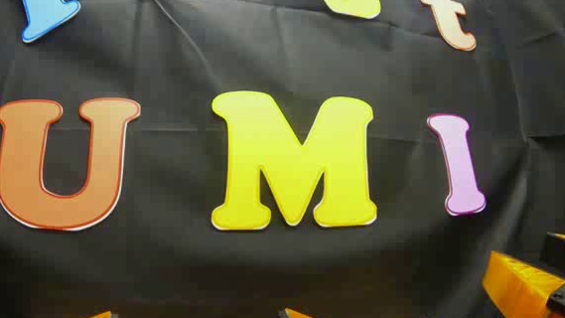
The surface at 431,136 lies at a distance from the surface at 145,180 of about 66.2 centimeters.
The estimated distance from the surface at 1,33 to the surface at 268,24 is 65.5 centimeters.
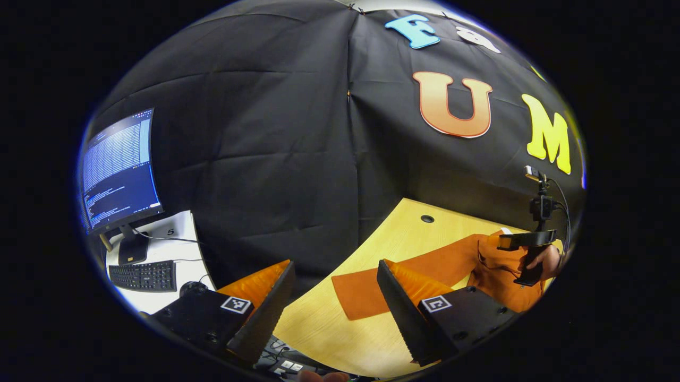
The surface at 466,249 lies at a distance from the surface at 249,237 of about 76.7 centimeters.
The estimated distance from the surface at 379,189 to the surface at 445,296 is 70.4 centimeters.
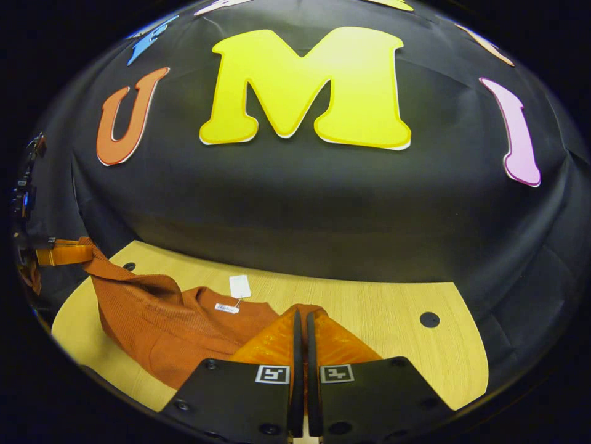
The surface at 245,109 lies at a distance from the surface at 294,121 of about 9.0 centimeters.
The estimated distance from the surface at 241,118 to the surface at 400,312 is 54.0 centimeters.
